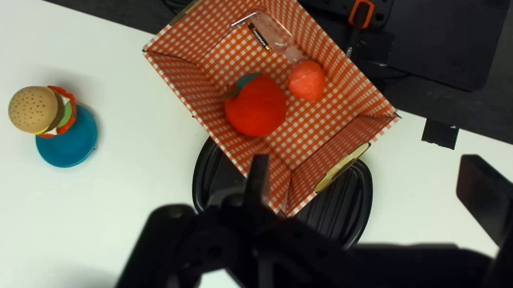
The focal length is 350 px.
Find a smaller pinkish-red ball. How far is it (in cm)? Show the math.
Location: (307, 80)
Edge pixels: (300, 99), (314, 61)
Size in the image = √((314 − 300)² + (99 − 61)²) = 40 px
Physical size ≈ 5.2 cm
Depth = focal length × physical size / size in the image = 350 × 5.2 / 40 = 45.5 cm
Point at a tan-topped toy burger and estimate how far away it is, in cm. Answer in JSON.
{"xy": [42, 111], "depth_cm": 49.1}
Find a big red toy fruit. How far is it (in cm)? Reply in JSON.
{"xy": [257, 106], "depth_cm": 42.9}
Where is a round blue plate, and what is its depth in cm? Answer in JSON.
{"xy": [66, 142], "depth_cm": 54.0}
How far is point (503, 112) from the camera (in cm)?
128.0
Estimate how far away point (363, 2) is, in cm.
48.3
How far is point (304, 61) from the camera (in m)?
0.466
